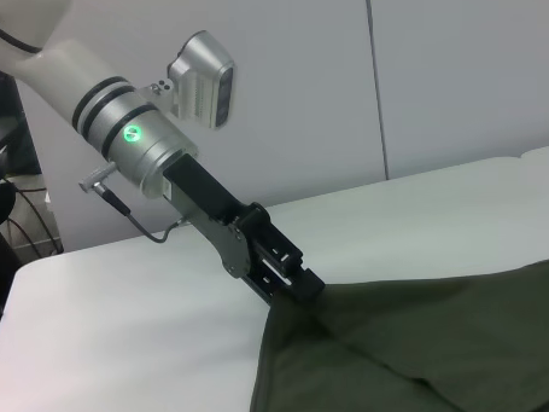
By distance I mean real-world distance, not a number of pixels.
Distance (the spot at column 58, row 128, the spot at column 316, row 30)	31.7 cm
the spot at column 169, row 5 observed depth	82.1 cm
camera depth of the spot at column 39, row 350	62.6 cm
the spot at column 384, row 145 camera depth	92.3 cm
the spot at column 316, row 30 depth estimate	85.6 cm
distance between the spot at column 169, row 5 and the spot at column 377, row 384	51.7 cm
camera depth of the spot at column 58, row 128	85.2 cm
